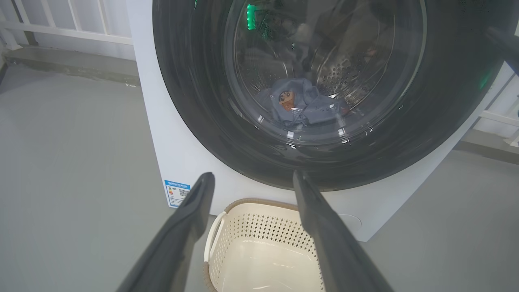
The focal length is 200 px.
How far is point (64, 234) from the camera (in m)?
0.437
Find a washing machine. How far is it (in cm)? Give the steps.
Location: (337, 89)
Endpoints: (148, 120), (475, 120)
Apparent span = 475 - 148 = 327 px
True span ≈ 55.4 cm
Depth = focal length * true span / apparent span = 200 * 55.4 / 327 = 33.9 cm
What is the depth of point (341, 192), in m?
0.422
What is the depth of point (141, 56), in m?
0.303
